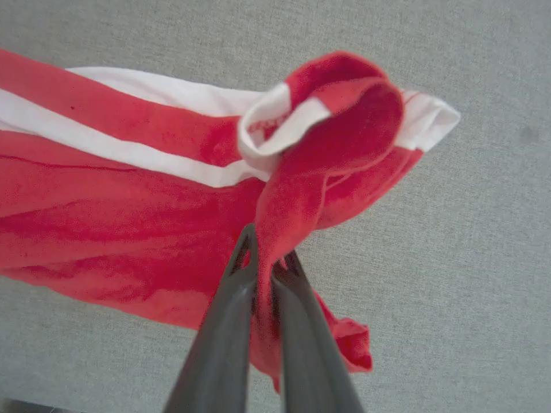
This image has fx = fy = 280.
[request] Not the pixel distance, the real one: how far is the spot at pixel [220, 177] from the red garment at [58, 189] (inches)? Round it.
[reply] They're about 4 inches apart.
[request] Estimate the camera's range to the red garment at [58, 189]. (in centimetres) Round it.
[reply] About 15 centimetres from the camera.
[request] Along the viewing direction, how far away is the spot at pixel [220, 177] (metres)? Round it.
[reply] The depth is 0.16 metres.
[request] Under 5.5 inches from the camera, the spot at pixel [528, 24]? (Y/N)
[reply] N.
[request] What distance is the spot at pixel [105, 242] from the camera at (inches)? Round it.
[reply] 6 inches, roughly.
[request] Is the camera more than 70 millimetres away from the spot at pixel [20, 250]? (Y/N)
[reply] Y.
